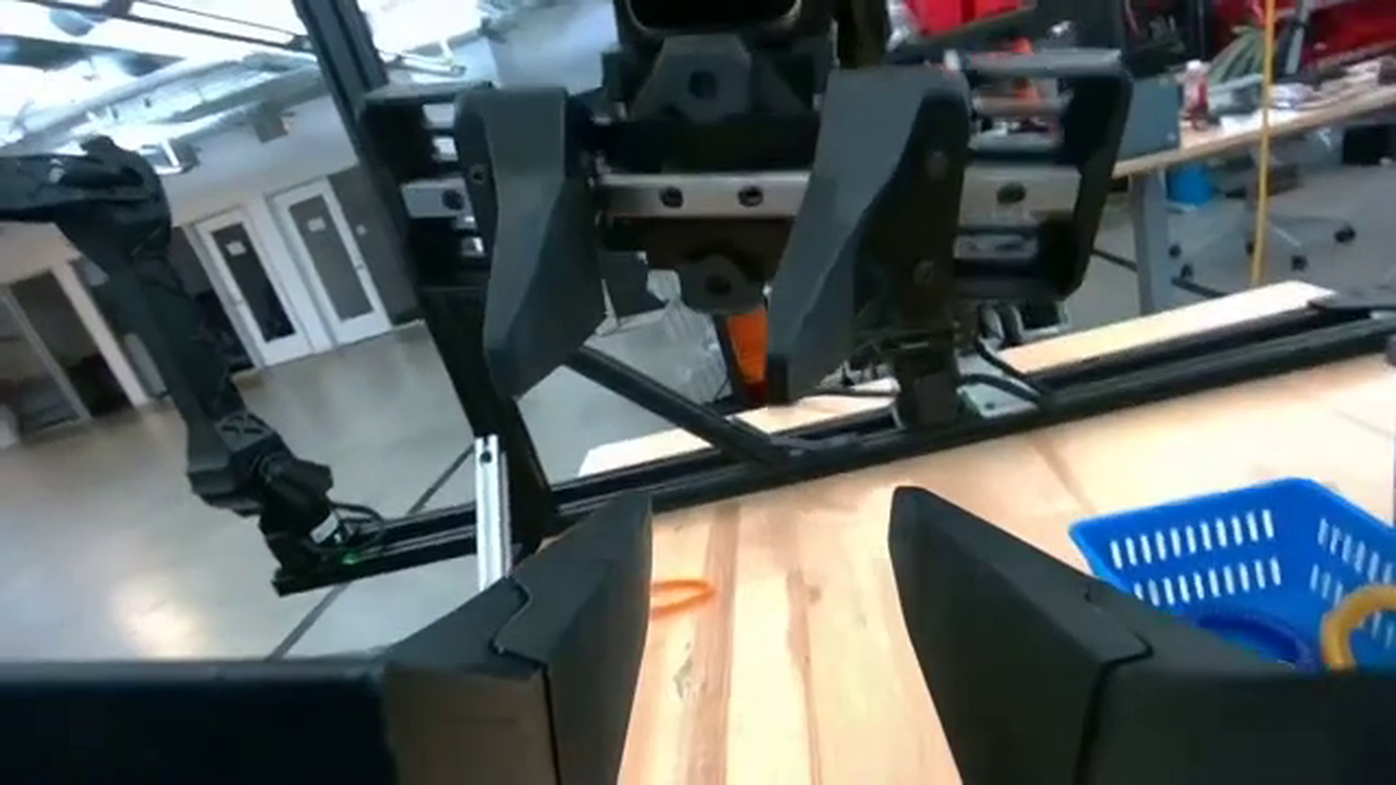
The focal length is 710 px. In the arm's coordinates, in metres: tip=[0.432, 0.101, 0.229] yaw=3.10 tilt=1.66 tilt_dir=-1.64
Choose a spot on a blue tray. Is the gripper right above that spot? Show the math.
Blue tray: pixel (1248, 557)
Going straight down, the gripper lands: below the image
Error right in the image ~ 0.210 m
Error up in the image ~ 0.212 m
Image right, in the arm's axes = (cos(yaw), sin(yaw)) = (cos(3.10), sin(3.10)) = (-0.999, 0.042)
Image up, in the arm's axes = (-sin(yaw), cos(yaw)) = (-0.042, -0.999)
Move = error right * image right + error up * image up = 0.210 * (-0.999, 0.042) + 0.212 * (-0.042, -0.999) = (-0.219, -0.203) m
Target = tip + move = (0.432, 0.101) + (-0.219, -0.203) = (0.213, -0.102) m
Length of the move = sqrt((-0.219)**2 + (-0.203)**2) = 0.299 m
Lined up (within 0.02 m)? 0.299 >= 0.02, so no
